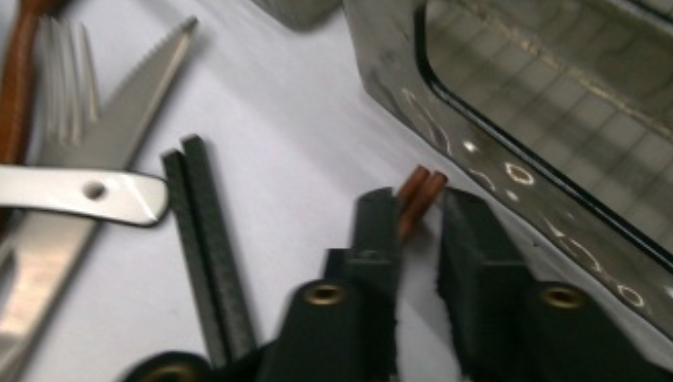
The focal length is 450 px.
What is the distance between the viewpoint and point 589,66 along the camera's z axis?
0.065m

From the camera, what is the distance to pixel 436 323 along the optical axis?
0.116 metres

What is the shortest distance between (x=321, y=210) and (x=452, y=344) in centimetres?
5.3

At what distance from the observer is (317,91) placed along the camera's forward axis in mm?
155

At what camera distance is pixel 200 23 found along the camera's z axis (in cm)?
18.2

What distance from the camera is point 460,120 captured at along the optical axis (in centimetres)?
10.8

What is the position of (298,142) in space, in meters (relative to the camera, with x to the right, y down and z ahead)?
(-0.012, -0.016, 0.148)

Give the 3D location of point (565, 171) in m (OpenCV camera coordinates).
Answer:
(0.066, -0.006, 0.123)

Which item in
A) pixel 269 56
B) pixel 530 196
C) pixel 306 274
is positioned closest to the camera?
pixel 530 196

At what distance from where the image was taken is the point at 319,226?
0.440 ft

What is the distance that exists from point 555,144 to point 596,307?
0.253ft

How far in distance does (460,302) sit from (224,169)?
9.6 cm

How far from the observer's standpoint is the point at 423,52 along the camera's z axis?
103mm

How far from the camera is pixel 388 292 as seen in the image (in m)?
0.071

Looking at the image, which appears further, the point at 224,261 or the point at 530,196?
the point at 224,261

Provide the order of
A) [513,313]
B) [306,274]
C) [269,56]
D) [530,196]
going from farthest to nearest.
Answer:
[269,56], [306,274], [530,196], [513,313]

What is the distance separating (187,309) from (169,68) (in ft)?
0.277

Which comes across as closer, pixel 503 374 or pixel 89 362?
pixel 503 374

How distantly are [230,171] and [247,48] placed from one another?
0.052 meters

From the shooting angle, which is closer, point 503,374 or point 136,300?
point 503,374

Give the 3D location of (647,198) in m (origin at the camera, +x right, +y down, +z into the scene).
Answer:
(0.085, 0.002, 0.115)

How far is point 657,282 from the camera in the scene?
0.291ft
